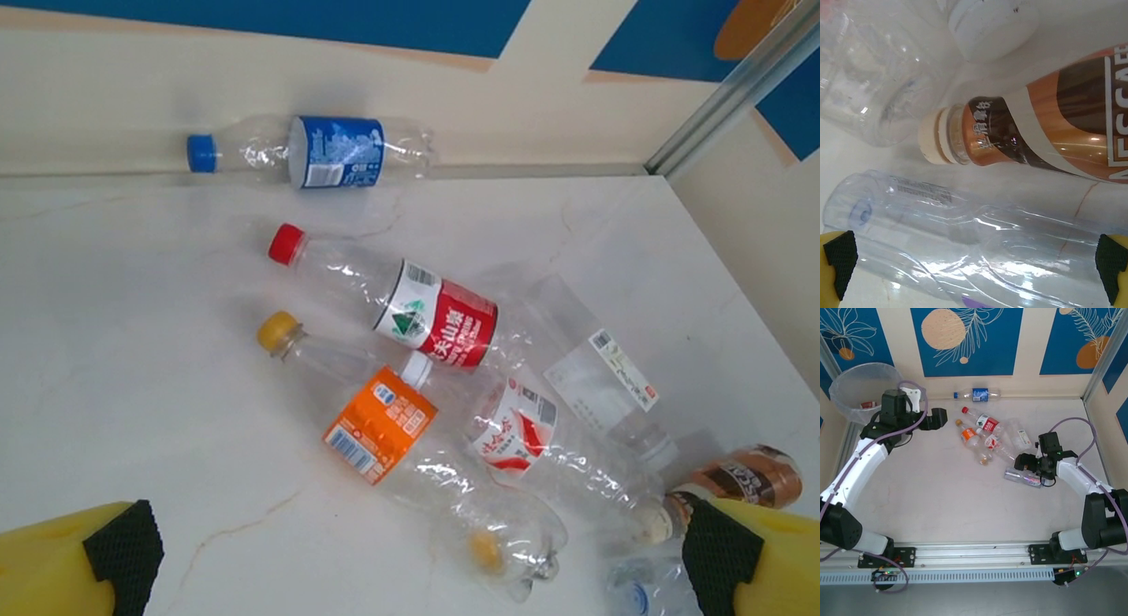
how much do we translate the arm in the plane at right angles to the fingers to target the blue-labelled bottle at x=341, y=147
2.6 inches to the left, 0.4 inches up

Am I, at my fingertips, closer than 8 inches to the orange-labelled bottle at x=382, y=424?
no

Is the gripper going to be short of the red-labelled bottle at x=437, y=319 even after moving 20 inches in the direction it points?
no

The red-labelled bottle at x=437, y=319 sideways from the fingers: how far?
0.7 inches to the right

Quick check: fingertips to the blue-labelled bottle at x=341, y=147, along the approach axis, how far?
17.1 inches

